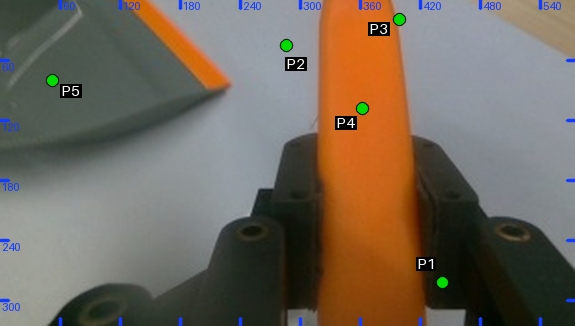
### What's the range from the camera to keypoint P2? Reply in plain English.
Roughly 0.276 meters from the viewpoint.

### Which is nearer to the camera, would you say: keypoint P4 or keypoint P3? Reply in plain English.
Keypoint P4 is nearer.

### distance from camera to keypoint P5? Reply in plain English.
0.285 meters or so.

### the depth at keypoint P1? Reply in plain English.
0.077 meters, roughly.

